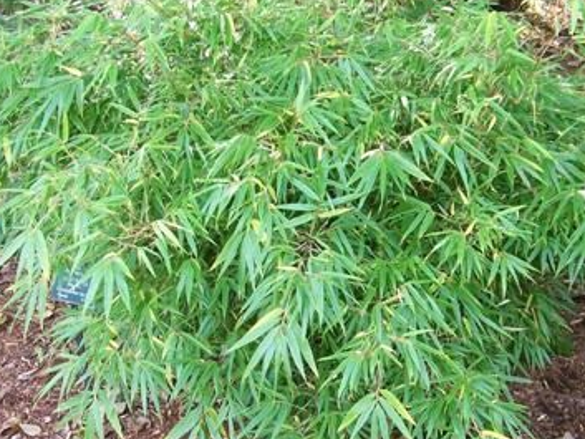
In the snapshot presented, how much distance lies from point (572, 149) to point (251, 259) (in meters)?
0.85

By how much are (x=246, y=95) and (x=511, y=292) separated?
2.81ft

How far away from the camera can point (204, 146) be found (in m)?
2.25

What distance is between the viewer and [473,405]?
7.39 feet

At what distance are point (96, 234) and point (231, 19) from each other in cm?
63

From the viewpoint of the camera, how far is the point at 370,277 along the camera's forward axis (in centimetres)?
216

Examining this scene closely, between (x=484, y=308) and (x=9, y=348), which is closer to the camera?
(x=484, y=308)

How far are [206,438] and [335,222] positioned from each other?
733mm

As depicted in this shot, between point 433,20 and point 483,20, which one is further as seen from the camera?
point 433,20

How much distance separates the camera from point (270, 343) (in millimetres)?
1984

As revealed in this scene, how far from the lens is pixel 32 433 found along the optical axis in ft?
9.51

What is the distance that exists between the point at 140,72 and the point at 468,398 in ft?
3.61

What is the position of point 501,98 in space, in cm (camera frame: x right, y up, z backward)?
(48, 28, -225)

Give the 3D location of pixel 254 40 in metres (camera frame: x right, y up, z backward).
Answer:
(-0.09, 0.44, -2.42)

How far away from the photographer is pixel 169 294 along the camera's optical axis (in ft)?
7.43

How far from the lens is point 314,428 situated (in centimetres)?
231

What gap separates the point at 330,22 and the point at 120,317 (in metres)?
0.87

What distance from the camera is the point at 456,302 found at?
2199mm

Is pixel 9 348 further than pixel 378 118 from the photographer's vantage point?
Yes

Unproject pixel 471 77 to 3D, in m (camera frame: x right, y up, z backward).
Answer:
(0.41, 0.33, -2.27)

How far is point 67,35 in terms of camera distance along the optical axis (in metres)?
2.48
